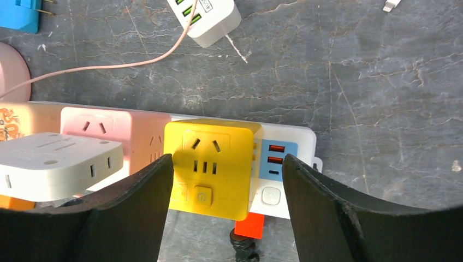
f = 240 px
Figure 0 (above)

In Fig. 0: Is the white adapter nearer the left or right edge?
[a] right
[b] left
[b]
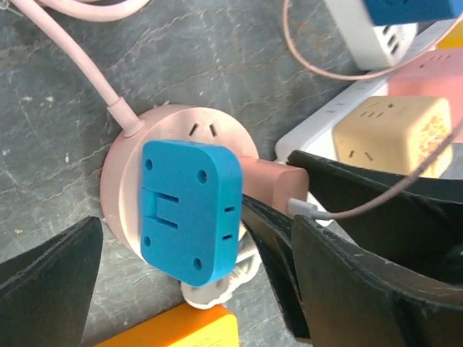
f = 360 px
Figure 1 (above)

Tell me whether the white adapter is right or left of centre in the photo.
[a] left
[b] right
[b]
